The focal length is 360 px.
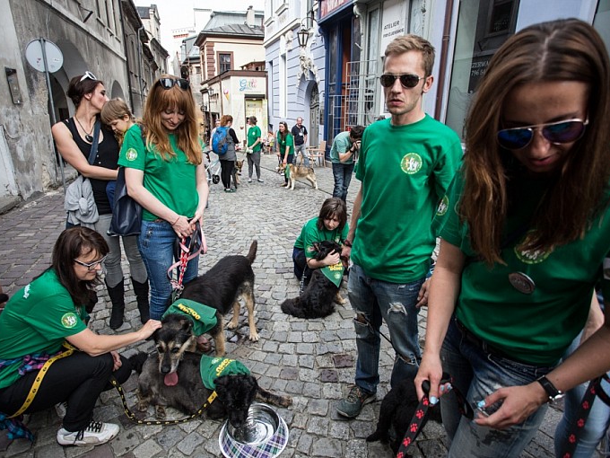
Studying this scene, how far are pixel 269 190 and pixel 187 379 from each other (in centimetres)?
936

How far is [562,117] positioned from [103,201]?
3.71m

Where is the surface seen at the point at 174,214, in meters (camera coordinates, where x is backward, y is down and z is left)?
(-2.92, -0.12, 1.05)

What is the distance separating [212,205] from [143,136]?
694cm

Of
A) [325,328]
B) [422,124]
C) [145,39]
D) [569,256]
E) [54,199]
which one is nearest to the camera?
[569,256]

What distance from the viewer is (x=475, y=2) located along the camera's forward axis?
7292 mm

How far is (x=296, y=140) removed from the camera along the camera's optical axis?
1552 centimetres

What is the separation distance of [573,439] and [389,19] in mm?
12162

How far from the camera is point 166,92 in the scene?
2.75 meters

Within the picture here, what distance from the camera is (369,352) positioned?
2.56 metres

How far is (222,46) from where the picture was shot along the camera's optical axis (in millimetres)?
40498

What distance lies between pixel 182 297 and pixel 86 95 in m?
2.13

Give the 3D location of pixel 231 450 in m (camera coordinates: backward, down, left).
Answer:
(-2.43, 1.49, 0.49)

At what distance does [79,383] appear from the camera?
96.7 inches

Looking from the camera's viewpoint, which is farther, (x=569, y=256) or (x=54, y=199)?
(x=54, y=199)

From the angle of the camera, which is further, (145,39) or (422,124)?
(145,39)

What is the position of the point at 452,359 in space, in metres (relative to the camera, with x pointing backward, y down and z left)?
(-1.56, 0.57, -0.64)

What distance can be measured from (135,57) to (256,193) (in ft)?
90.5

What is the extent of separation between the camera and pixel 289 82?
2063 centimetres

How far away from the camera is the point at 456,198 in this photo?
1.39m

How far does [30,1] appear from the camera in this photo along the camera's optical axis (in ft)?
32.6

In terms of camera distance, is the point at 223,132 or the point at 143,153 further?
the point at 223,132

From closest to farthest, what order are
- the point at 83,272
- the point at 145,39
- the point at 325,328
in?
the point at 83,272 < the point at 325,328 < the point at 145,39
